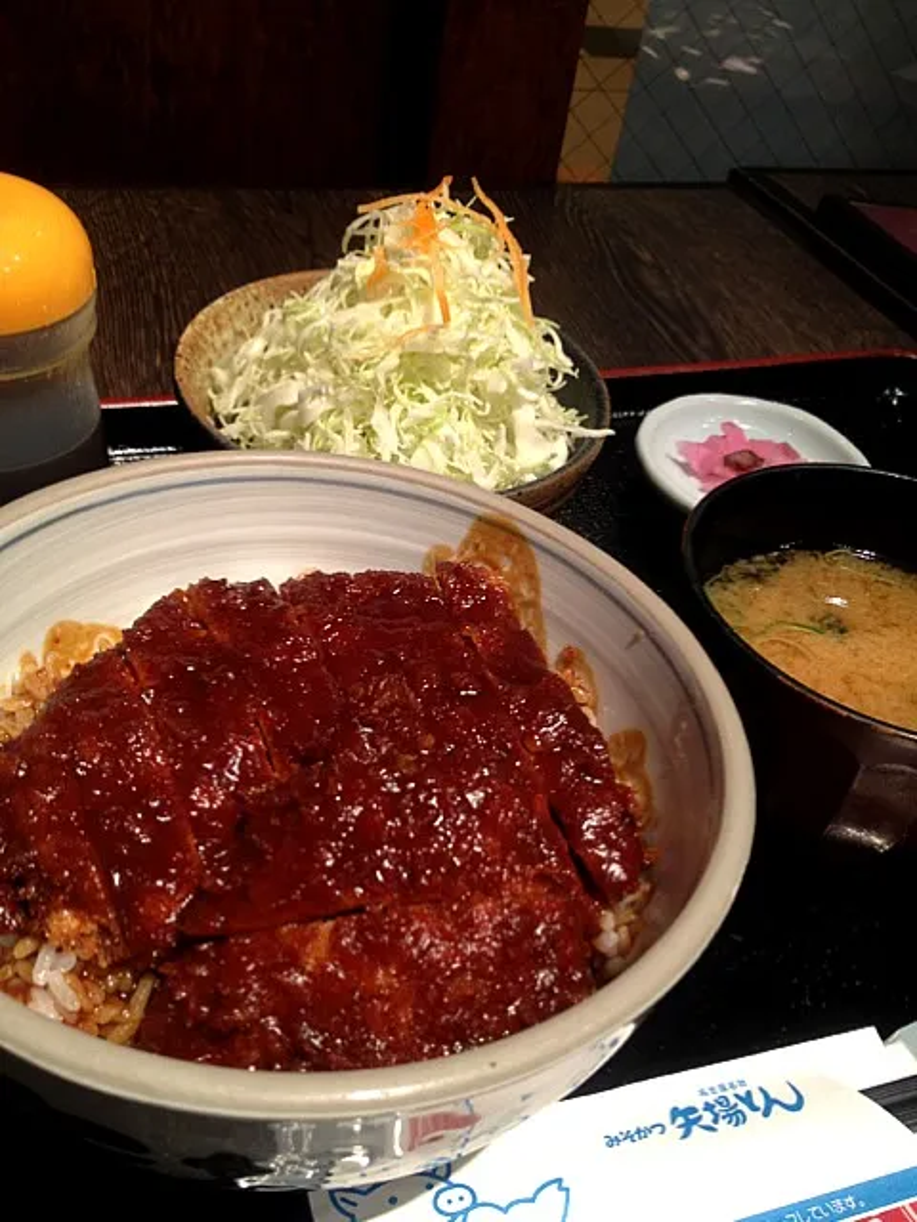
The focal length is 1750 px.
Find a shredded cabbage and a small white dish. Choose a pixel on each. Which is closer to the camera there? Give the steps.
Shredded cabbage: at (409, 352), depth ≈ 58.6 cm
Small white dish: at (713, 421), depth ≈ 64.9 cm
Compare the depths: 58.6 < 64.9
Closer to the camera: shredded cabbage
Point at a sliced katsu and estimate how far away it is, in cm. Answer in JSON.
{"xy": [375, 982], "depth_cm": 38.7}
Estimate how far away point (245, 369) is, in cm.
59.0
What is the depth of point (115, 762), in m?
0.403
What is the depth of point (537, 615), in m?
0.470
